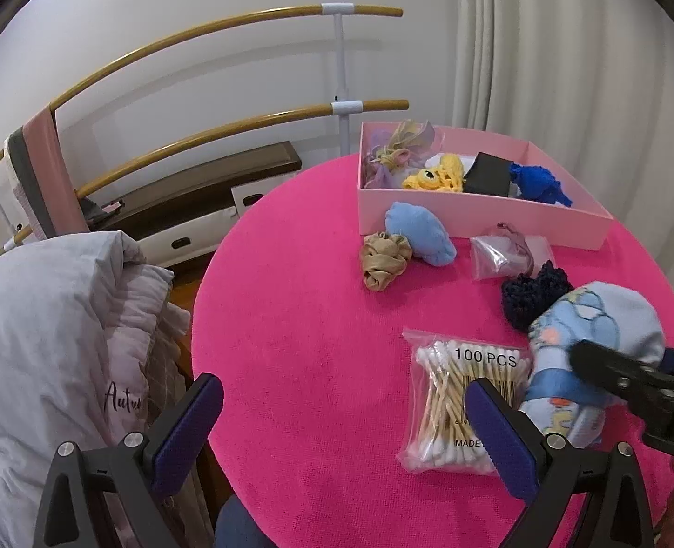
- The yellow knit toy — depth in millimetres? A rough figure will do.
= 267
- Please verify whether the lens is less than 100 mm from the pink box at (481,213). Reply YES or NO.
= NO
- Is point (425,91) in excess of 930 mm from the lens? Reply YES or NO.
= YES
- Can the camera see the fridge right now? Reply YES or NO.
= NO
- what is distance of the black case to the camera
(in millimetres) A rough figure will do.
= 292
- Can you tell how far the tan scrunchie is from the camera in millimetres? A rough figure will do.
= 205
